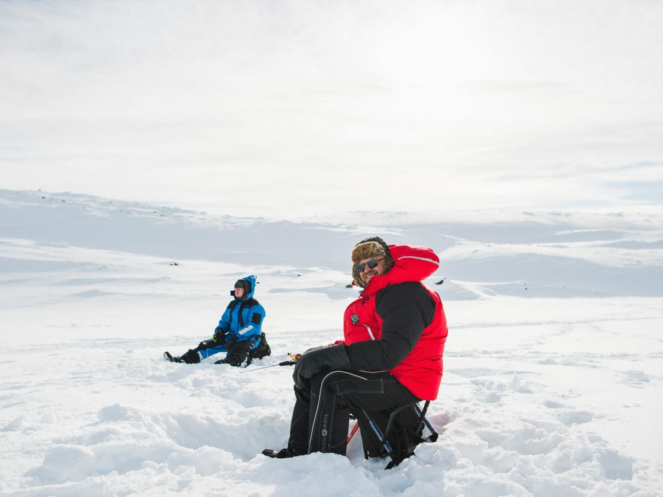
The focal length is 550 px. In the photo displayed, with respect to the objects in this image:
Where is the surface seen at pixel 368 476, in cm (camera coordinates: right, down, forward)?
(22, 139, 334)

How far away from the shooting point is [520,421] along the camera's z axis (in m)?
4.17

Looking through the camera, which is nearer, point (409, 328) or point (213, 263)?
point (409, 328)

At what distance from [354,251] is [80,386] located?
4.04m

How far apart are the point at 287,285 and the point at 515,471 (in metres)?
22.6

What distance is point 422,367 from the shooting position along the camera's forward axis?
365 centimetres

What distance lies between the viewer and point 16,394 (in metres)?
5.41

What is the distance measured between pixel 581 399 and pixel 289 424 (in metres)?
2.62

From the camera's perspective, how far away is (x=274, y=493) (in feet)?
9.68

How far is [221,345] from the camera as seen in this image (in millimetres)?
7851

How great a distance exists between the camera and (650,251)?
4500 cm

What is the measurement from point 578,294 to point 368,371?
89.2 ft

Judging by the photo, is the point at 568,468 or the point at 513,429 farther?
the point at 513,429

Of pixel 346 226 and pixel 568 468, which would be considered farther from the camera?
pixel 346 226

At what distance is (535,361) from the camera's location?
24.6ft

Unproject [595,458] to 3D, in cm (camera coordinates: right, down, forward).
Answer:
(161, 128, 338)

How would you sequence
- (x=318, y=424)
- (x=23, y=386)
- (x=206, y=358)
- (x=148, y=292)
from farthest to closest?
1. (x=148, y=292)
2. (x=206, y=358)
3. (x=23, y=386)
4. (x=318, y=424)

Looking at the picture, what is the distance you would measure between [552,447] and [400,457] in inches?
40.1

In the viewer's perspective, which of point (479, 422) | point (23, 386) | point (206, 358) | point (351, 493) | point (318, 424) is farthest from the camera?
point (206, 358)

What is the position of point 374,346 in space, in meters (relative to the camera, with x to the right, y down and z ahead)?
(0.26, 0.60, 3.36)

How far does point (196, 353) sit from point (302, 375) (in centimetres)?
441

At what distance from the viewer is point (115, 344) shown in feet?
34.6

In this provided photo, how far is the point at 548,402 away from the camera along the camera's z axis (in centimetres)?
482
